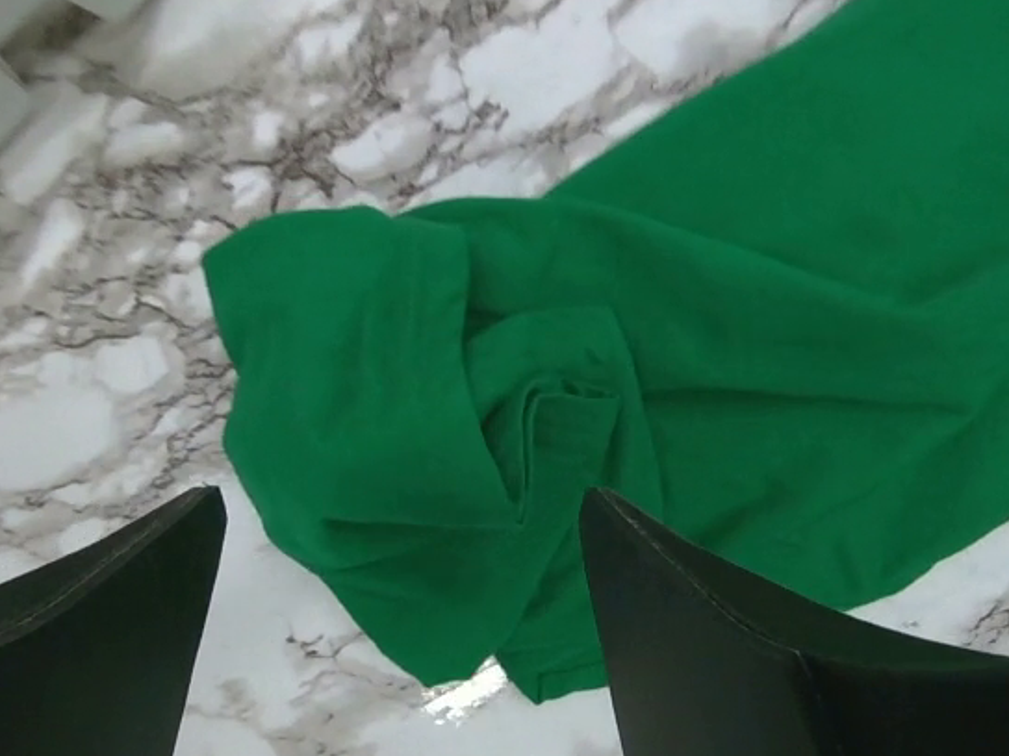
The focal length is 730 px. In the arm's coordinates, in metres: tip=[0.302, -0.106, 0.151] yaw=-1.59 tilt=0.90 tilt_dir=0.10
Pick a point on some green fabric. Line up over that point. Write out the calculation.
Green fabric: at (750, 327)
Where the gripper would land: (444, 482)
Offset right in the image ≈ 0.094 m
Offset up in the image ≈ 0.048 m
Image right, in the arm's axes = (cos(yaw), sin(yaw)) = (cos(-1.59), sin(-1.59)) = (-0.019, -1.000)
Image up, in the arm's axes = (-sin(yaw), cos(yaw)) = (1.000, -0.019)
Move = offset right * image right + offset up * image up = 0.094 * (-0.019, -1.000) + 0.048 * (1.000, -0.019) = (0.046, -0.095) m
Target = tip + move = (0.302, -0.106) + (0.046, -0.095) = (0.348, -0.201) m
Length of the move = sqrt(0.046^2 + (-0.095)^2) = 0.106 m
Lined up before the move (within 0.02 m)? 0.106 >= 0.02, so no
